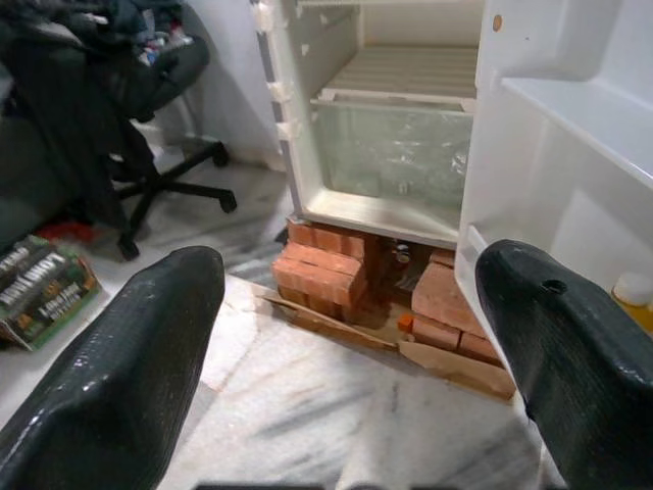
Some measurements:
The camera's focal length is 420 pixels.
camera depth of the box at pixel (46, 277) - 1.053 m
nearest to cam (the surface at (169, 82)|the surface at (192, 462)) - The surface at (192, 462)
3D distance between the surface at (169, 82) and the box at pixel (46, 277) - 0.596 m
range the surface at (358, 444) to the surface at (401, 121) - 0.633 m
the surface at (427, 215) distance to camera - 0.886 m
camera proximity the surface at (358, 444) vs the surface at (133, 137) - The surface at (358, 444)
